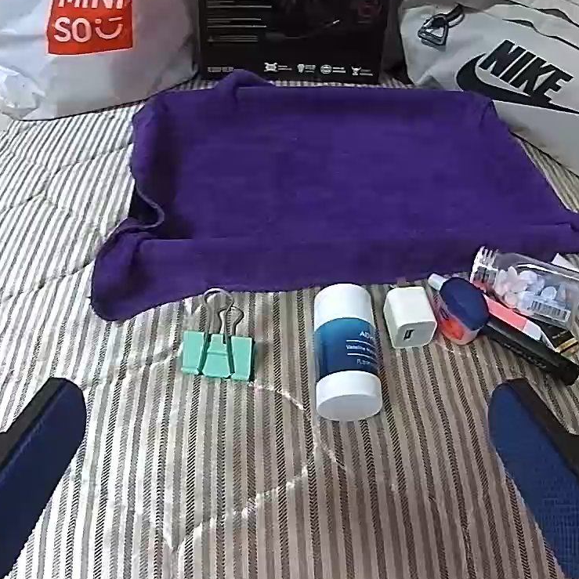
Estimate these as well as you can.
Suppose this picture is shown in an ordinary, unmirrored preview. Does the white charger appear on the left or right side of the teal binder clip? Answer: right
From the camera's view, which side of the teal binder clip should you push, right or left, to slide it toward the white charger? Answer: left
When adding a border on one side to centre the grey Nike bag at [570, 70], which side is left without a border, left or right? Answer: left
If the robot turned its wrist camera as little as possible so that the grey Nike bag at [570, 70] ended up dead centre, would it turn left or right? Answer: right
